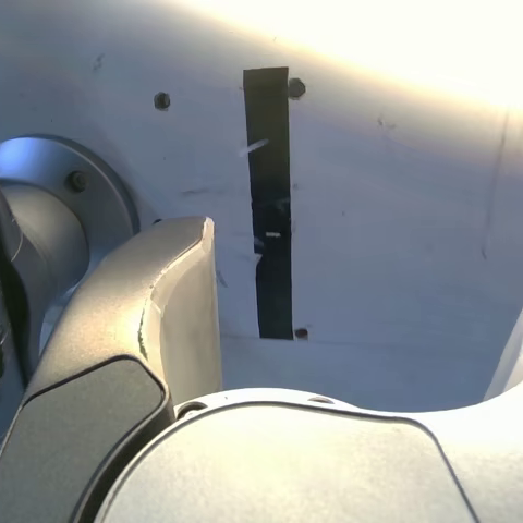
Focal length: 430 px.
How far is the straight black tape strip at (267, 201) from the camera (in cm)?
23.9
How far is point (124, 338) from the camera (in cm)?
7.6
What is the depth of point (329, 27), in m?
0.180
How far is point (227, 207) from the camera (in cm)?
22.8
